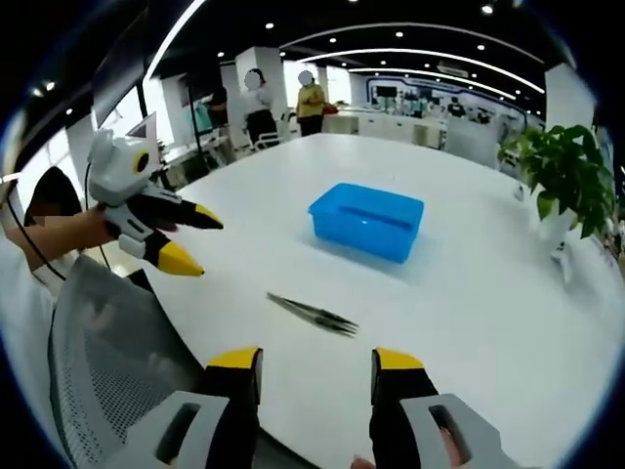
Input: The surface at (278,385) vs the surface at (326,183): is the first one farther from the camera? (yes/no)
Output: no
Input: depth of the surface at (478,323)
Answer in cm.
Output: 19.1 centimetres
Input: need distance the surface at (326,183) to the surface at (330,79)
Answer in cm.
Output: 613.0 centimetres
